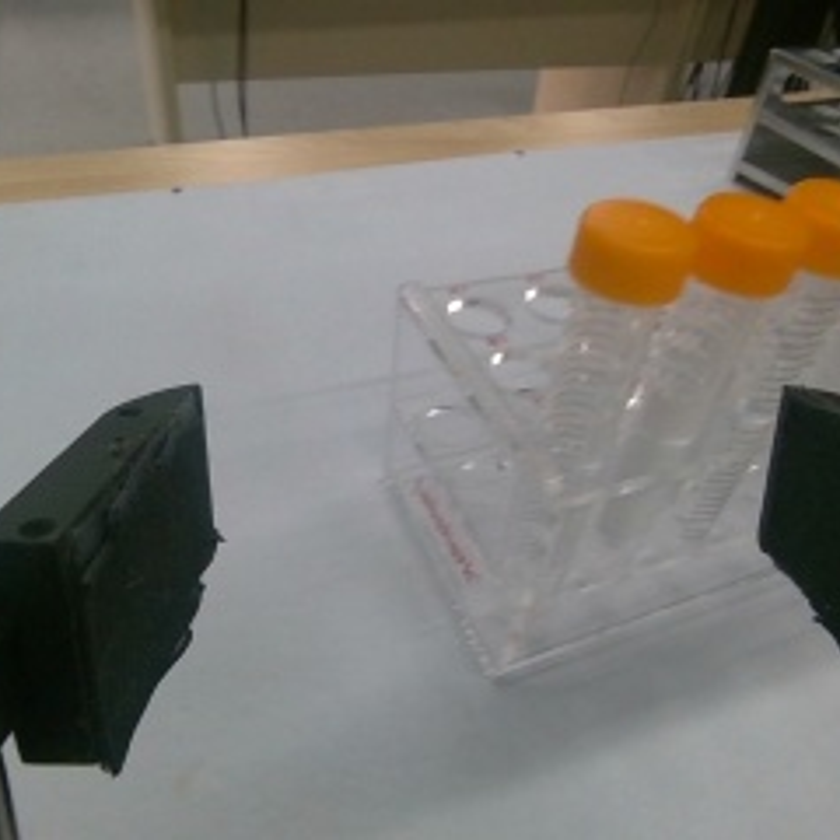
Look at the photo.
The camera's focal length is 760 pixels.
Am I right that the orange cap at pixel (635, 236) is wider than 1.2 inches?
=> No.
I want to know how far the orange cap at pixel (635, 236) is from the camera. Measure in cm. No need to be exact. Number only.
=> 13
